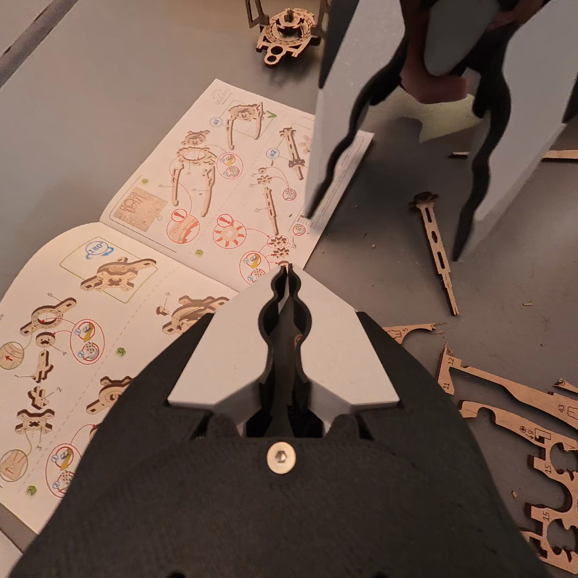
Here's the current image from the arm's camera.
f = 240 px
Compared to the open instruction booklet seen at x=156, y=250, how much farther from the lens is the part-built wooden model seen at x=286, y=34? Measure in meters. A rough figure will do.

0.04

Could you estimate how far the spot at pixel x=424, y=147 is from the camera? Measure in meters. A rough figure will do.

0.18

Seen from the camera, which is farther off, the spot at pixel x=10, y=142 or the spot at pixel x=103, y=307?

spot at pixel x=10, y=142

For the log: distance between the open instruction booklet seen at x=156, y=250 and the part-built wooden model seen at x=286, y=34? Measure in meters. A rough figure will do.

0.21

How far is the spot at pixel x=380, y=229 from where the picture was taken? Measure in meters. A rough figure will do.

0.17

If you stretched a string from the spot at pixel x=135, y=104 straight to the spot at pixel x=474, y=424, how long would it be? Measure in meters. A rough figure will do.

0.33

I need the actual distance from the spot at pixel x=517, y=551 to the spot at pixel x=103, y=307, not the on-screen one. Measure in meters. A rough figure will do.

0.17

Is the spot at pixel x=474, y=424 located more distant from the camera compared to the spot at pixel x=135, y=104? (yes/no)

No

